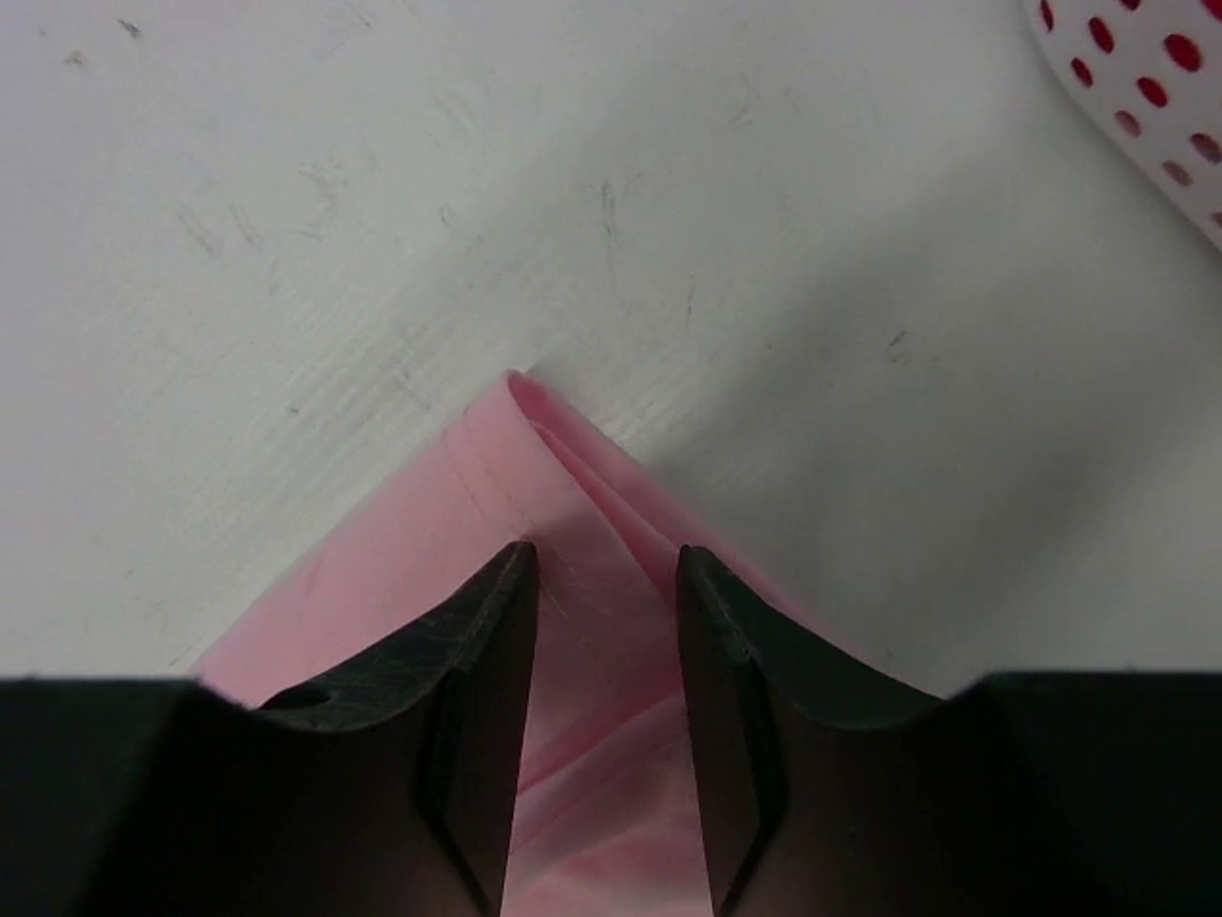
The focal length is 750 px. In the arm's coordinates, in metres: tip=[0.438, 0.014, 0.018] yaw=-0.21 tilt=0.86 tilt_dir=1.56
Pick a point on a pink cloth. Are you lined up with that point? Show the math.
Pink cloth: pixel (524, 469)
Going straight down, the gripper lands at: (592, 550)
Gap right in the image ≈ -0.014 m
Gap up in the image ≈ 0.016 m
Image right, in the arm's axes = (cos(yaw), sin(yaw)) = (cos(-0.21), sin(-0.21)) = (0.978, -0.208)
Image up, in the arm's axes = (-sin(yaw), cos(yaw)) = (0.208, 0.978)
Move = gap right × image right + gap up × image up = -0.014 × (0.978, -0.208) + 0.016 × (0.208, 0.978) = (-0.010, 0.019) m
New position = tip + move = (0.438, 0.014) + (-0.010, 0.019) = (0.428, 0.033) m
Length of the move = √((-0.010)² + 0.019²) = 0.021 m
Lined up (within 0.02 m)? 0.021 ≥ 0.02, so no
